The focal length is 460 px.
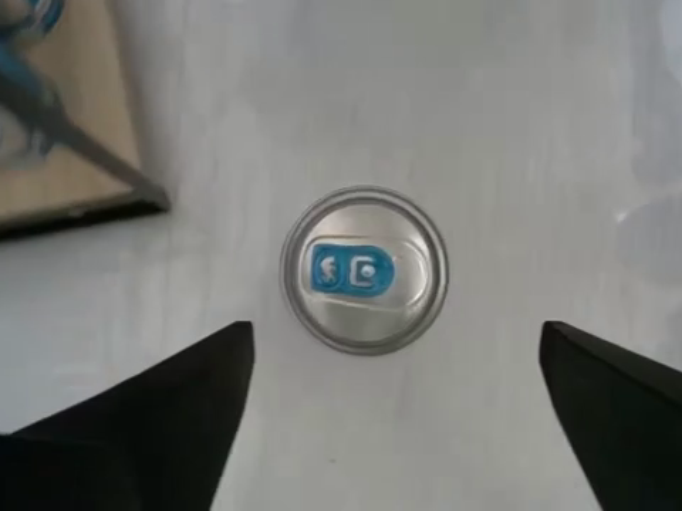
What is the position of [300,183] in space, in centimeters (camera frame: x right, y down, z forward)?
(-2.4, -4.2, 27.2)

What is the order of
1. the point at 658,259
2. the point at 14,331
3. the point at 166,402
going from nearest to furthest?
the point at 166,402 → the point at 14,331 → the point at 658,259

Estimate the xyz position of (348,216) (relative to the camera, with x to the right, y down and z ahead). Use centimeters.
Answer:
(0.5, -2.3, 27.4)

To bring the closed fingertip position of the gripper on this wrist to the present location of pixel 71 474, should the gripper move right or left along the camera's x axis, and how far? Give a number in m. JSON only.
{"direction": "left", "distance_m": 0.041}

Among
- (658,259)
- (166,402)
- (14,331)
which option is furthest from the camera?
(658,259)

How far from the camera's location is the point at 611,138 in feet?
0.980

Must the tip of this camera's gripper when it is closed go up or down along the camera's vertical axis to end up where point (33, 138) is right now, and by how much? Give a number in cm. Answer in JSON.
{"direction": "up", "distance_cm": 7.1}

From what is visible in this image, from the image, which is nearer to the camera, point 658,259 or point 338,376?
point 338,376

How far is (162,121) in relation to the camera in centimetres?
26.6

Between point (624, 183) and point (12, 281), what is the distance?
1.222 ft

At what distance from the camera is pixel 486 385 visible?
0.275 metres

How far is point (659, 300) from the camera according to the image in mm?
293

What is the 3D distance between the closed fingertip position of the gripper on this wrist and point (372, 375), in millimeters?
167

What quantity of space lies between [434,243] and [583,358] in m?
0.194

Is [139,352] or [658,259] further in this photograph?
[658,259]

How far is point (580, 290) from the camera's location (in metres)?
0.287

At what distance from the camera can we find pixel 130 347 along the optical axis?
25.4 centimetres

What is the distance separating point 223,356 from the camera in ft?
0.287

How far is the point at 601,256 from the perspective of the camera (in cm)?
29.1

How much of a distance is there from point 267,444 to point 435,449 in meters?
0.098

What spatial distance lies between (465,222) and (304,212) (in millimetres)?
99

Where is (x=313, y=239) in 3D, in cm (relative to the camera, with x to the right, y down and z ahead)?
(-1.6, -1.0, 27.1)

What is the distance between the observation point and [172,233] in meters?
0.261

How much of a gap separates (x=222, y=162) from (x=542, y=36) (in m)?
0.223

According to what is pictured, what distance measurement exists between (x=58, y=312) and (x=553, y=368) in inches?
9.89

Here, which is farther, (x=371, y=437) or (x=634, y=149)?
(x=634, y=149)

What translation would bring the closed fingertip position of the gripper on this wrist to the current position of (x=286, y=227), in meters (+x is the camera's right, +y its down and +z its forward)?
(-0.044, -0.036, 0.160)
